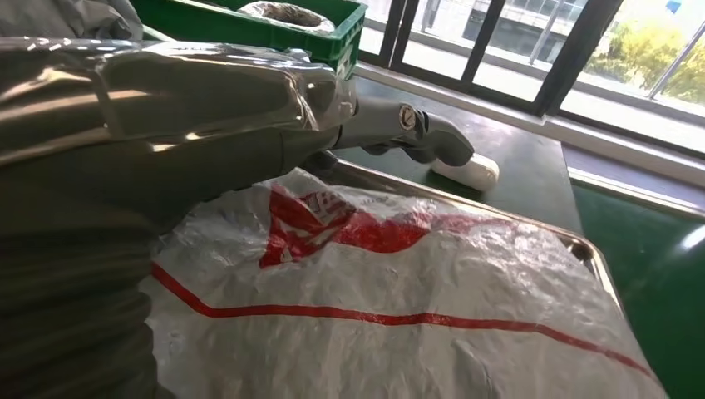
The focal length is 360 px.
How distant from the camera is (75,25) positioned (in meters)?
0.239

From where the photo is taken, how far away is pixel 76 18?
0.781ft

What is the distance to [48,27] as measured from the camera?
0.759 ft

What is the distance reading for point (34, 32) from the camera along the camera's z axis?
0.228m

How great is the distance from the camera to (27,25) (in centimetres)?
22.5

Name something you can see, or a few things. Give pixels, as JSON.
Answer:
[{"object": "bag", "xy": [399, 315]}]
